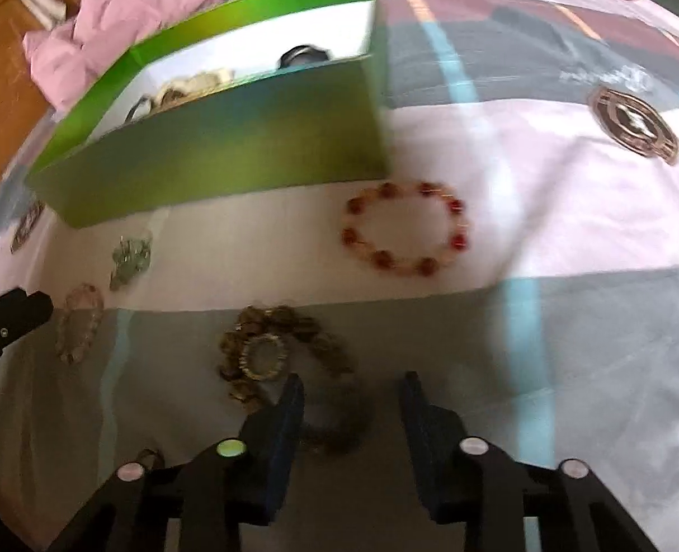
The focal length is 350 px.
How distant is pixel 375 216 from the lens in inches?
6.60

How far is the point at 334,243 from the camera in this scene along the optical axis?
16.6 centimetres

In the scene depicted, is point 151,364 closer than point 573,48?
Yes

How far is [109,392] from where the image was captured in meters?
0.157

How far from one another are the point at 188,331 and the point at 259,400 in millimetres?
56

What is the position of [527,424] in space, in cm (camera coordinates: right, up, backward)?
(7.1, -5.6, -10.8)

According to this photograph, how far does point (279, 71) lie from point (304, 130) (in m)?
0.033

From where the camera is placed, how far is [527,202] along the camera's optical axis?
0.152 m

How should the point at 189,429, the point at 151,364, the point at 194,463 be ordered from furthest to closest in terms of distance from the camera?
the point at 151,364
the point at 189,429
the point at 194,463

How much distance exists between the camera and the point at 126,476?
60 mm

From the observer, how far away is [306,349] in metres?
0.143

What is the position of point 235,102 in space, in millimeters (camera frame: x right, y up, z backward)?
(-48, 79, -137)

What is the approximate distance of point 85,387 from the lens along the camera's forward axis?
0.162m

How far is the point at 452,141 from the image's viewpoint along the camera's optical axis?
181mm

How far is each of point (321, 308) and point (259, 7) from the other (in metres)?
0.293

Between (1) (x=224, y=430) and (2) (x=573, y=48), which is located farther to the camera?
(2) (x=573, y=48)

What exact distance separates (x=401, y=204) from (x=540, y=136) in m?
0.103
